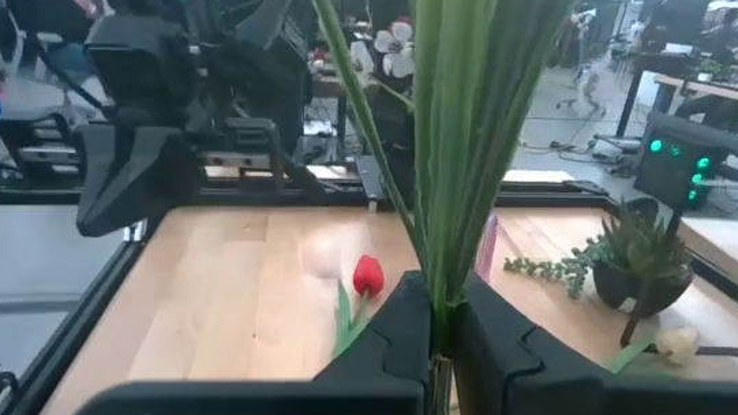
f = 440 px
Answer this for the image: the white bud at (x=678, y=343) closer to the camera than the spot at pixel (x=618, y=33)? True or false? True.
